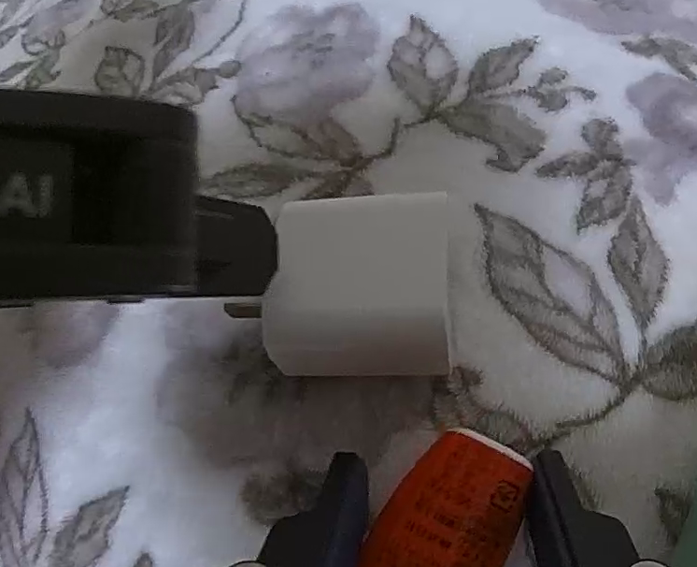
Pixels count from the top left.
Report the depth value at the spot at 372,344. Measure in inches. 4.9 inches or so.
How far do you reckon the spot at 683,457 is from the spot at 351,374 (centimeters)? Around 8.2 centimeters, point to point.
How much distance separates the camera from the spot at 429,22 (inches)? That's 8.3 inches.
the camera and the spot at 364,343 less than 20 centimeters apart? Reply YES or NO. YES
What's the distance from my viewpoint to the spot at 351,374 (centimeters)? 13.5 centimeters from the camera.
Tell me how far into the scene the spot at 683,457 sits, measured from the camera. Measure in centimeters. Close to 11.4 centimeters.
